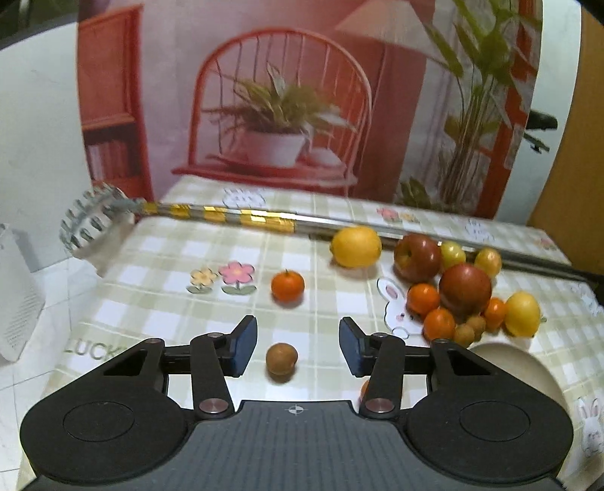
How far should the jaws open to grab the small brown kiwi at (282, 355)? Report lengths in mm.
26 mm.
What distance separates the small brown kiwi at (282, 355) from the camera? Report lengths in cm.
22.4 cm.
